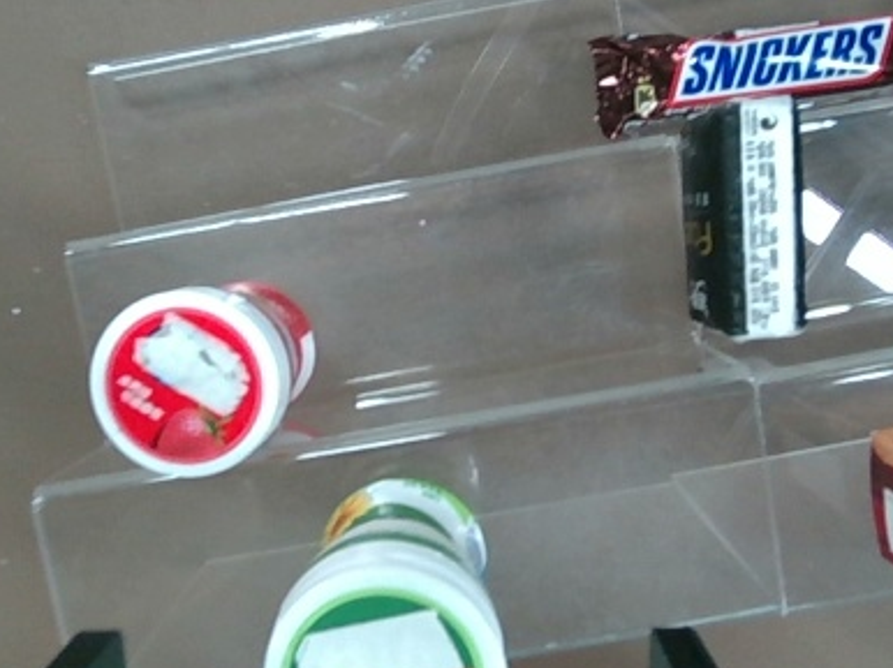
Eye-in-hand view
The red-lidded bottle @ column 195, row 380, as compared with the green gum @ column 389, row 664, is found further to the left in the image.
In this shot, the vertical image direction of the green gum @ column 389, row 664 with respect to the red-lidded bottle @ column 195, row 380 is down.
